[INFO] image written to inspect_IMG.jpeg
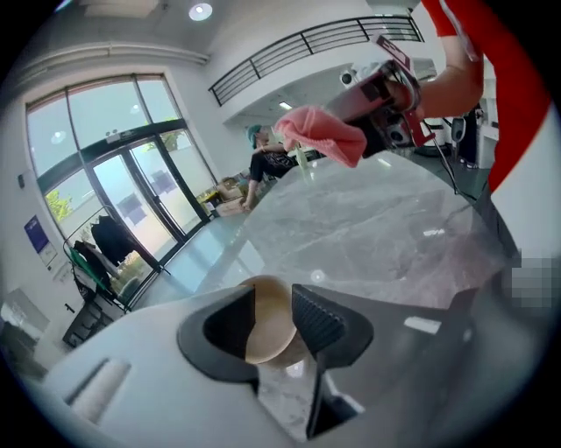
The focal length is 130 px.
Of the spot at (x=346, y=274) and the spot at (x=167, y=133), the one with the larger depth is the spot at (x=167, y=133).
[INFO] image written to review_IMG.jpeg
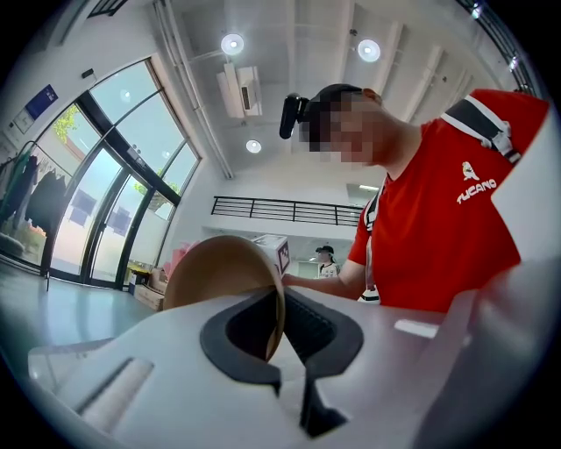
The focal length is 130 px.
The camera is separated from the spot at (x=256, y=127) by 4.2 meters.
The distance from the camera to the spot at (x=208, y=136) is 3.4 meters.
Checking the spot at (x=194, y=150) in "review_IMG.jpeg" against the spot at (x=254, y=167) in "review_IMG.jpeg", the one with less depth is the spot at (x=194, y=150) in "review_IMG.jpeg".
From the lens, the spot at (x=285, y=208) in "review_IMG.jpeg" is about 4.5 meters away.
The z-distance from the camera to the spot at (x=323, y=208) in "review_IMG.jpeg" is 4.5 meters.
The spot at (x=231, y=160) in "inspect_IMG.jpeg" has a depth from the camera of 3.6 meters.
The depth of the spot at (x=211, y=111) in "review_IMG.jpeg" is 3.3 meters.
